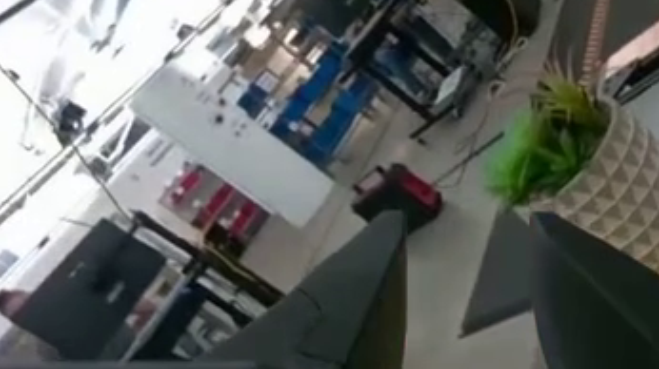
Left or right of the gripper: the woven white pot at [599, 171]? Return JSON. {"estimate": "right"}
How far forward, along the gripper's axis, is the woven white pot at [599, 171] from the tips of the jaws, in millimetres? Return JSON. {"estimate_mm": 346}
